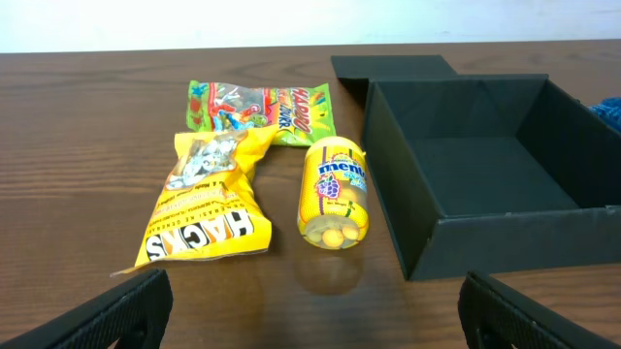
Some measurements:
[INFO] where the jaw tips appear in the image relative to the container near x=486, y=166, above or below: Below
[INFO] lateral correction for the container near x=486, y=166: Right 8 in
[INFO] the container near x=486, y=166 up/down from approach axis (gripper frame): Down 3 in
